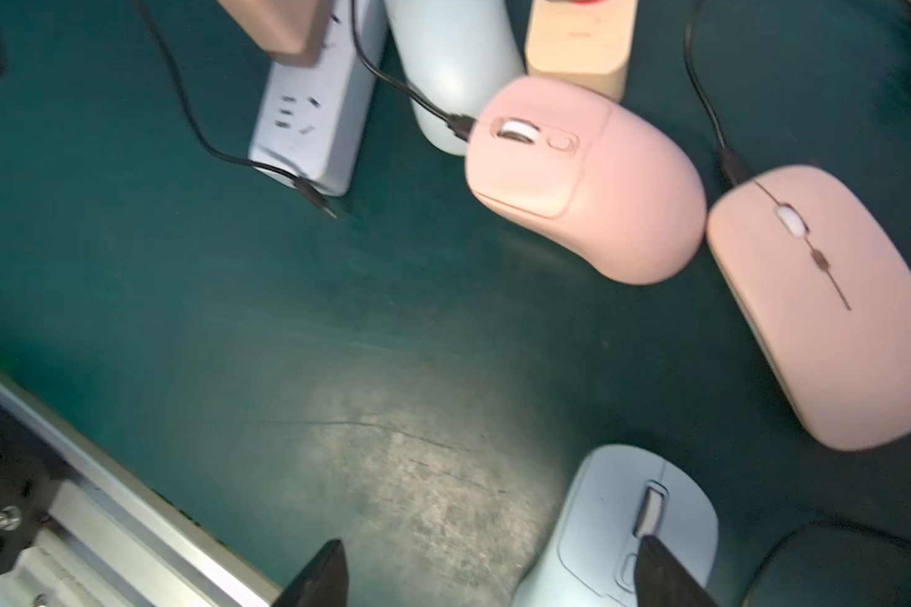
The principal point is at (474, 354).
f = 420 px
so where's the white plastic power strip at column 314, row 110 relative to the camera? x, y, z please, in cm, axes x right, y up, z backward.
[-8.6, 11.0, -21.6]
